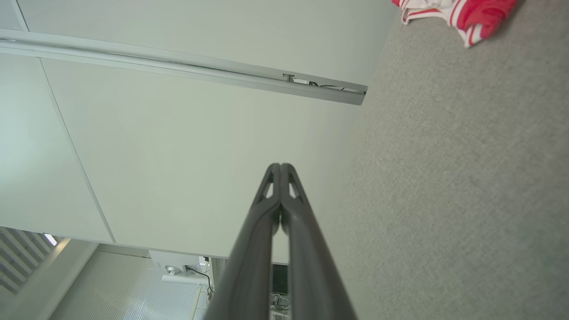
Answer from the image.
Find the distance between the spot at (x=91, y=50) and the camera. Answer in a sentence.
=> The spot at (x=91, y=50) lies at roughly 61.6 cm from the camera.
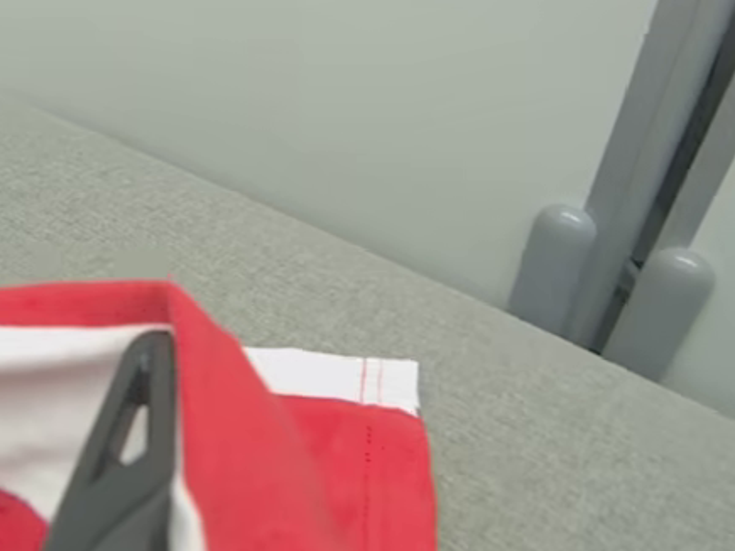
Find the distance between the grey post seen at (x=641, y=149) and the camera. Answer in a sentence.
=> The grey post seen at (x=641, y=149) lies at roughly 53.2 cm from the camera.
